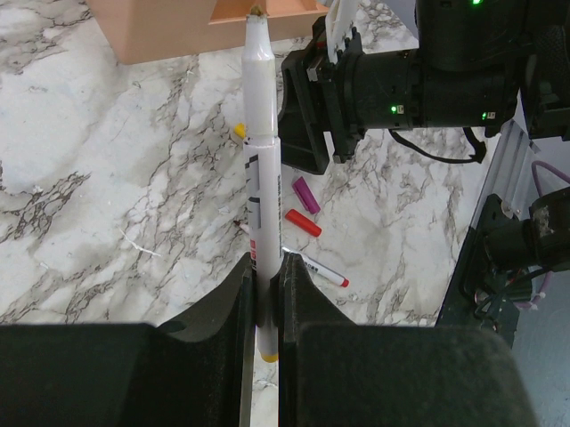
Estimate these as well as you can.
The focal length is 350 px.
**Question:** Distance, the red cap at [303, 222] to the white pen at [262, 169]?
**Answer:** 10.5 inches.

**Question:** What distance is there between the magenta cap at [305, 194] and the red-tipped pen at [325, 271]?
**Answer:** 3.3 inches.

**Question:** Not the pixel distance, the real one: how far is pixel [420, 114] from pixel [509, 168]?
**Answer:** 18.6 inches.

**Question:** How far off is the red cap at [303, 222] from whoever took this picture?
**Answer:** 14.1 inches.

